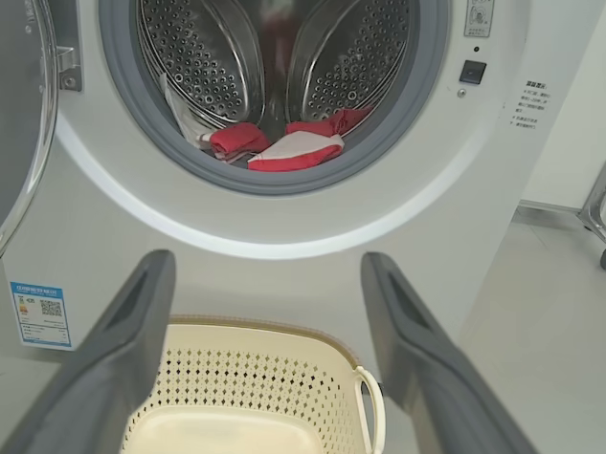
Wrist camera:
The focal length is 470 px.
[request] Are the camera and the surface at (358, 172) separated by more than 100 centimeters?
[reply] no
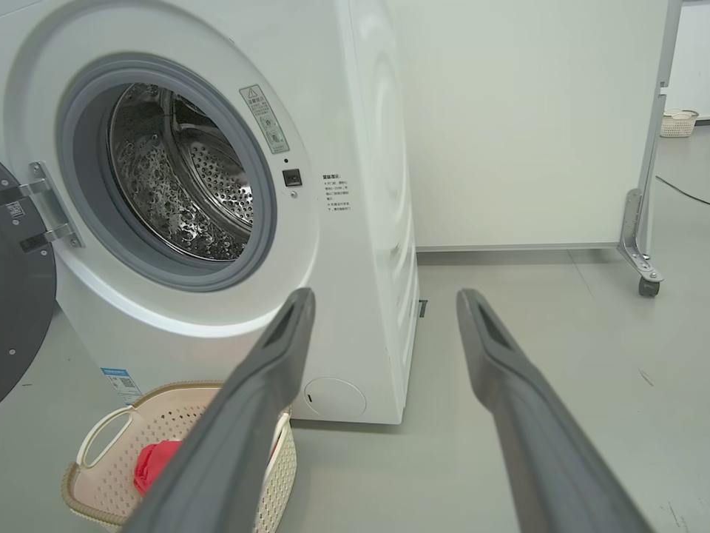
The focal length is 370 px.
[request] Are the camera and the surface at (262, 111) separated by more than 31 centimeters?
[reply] yes
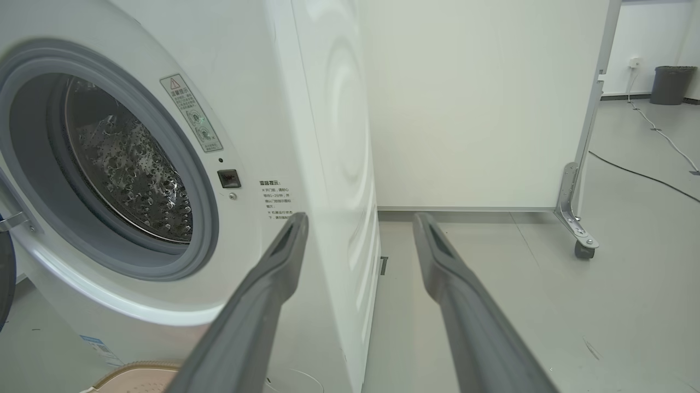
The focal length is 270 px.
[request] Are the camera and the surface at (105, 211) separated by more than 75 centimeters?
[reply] no
